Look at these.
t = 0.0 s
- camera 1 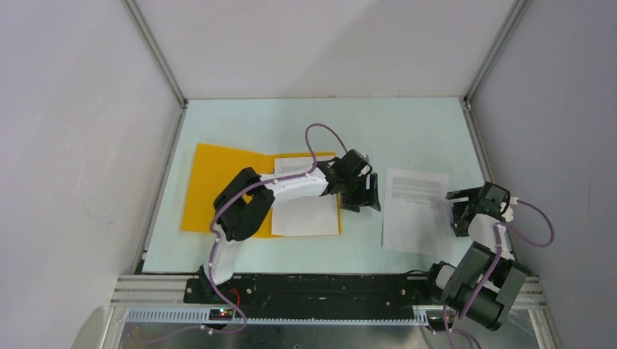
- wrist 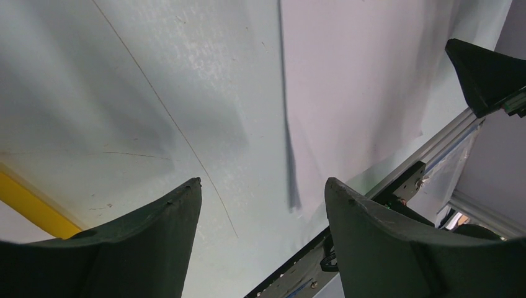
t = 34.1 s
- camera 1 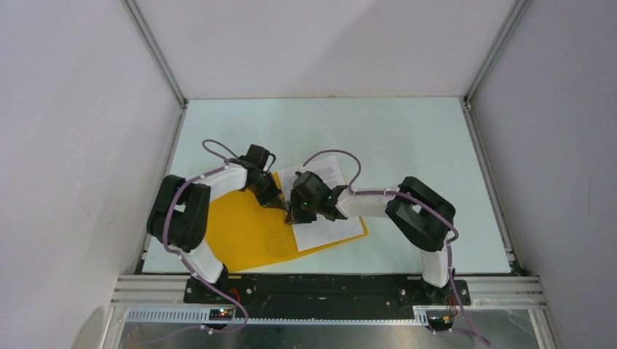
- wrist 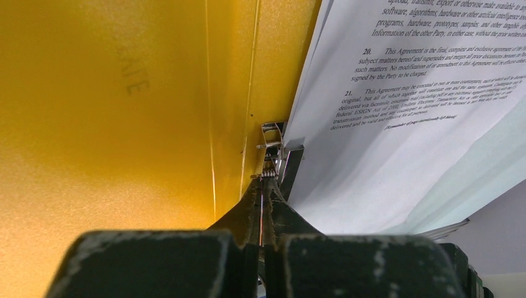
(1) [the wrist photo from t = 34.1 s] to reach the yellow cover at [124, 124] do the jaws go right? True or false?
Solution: False.
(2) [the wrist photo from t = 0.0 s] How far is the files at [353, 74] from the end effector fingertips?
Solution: 5.0 inches.
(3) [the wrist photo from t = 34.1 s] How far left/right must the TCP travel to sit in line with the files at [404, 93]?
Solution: Right 3.2 inches.
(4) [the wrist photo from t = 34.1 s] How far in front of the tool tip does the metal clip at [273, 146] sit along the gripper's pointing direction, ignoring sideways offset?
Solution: 0.3 inches.
